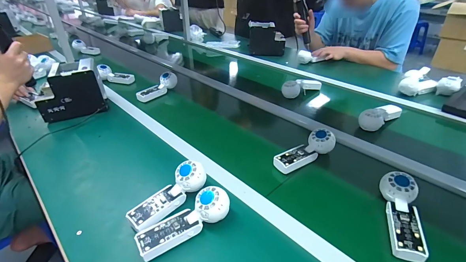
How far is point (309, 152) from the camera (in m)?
0.600
